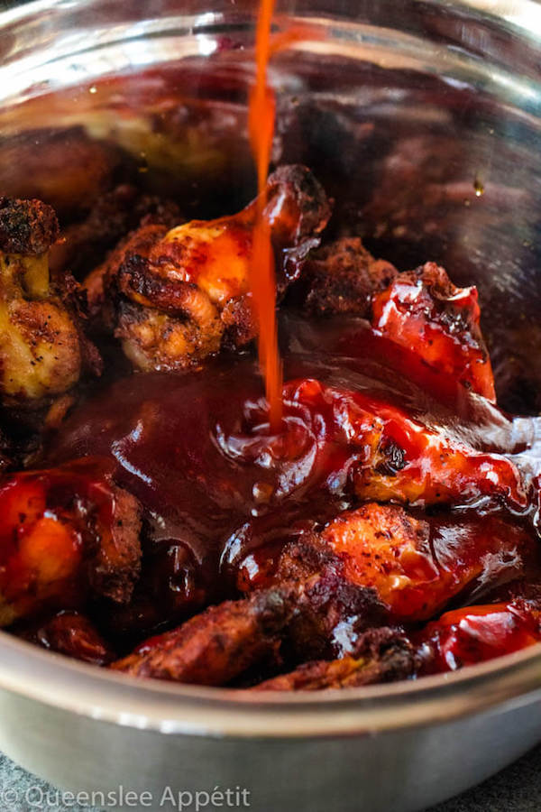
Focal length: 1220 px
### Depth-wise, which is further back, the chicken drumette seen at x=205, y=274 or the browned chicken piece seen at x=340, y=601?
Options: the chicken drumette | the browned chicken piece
the chicken drumette

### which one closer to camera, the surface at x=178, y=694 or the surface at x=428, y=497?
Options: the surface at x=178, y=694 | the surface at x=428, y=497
the surface at x=178, y=694

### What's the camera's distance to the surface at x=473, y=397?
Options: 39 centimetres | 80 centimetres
39 centimetres

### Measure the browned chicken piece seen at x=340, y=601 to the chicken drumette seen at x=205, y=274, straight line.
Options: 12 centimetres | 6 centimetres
12 centimetres

